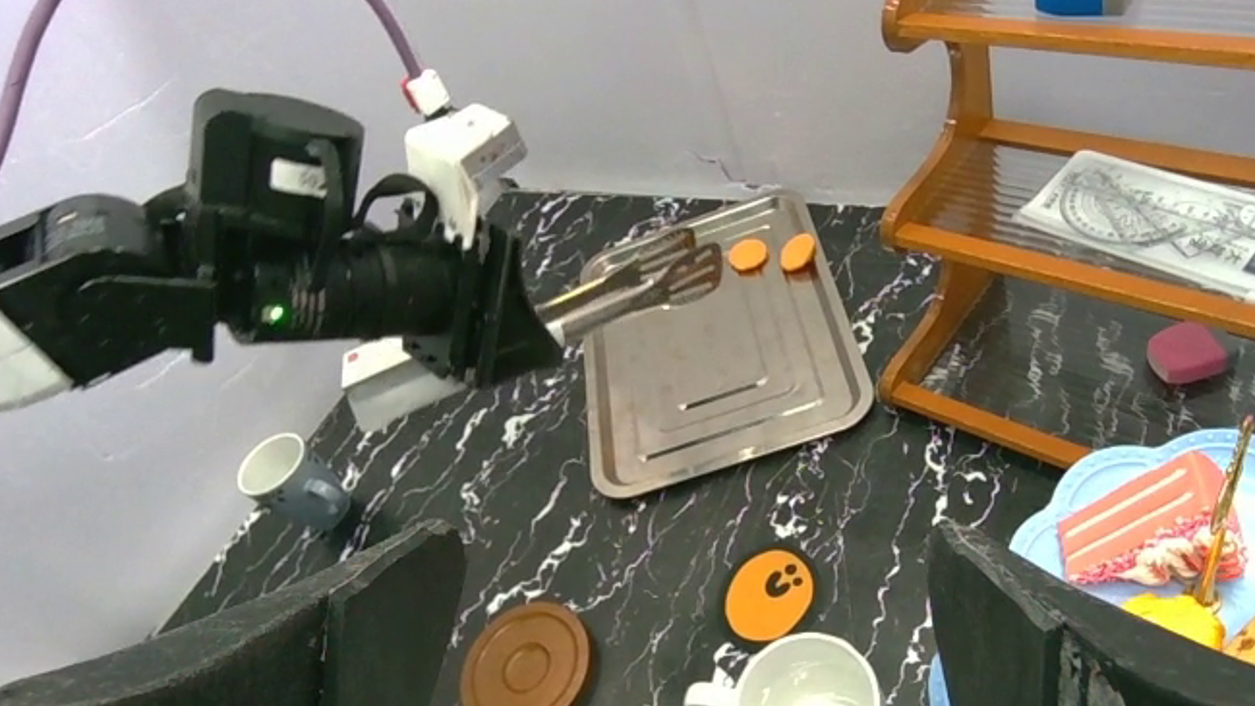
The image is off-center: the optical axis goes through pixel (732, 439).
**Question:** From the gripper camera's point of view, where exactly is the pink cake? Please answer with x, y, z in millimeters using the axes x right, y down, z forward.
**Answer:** (169, 31, 349)

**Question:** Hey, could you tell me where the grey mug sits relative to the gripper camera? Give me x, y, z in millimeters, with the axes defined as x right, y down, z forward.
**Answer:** (-399, 35, 754)

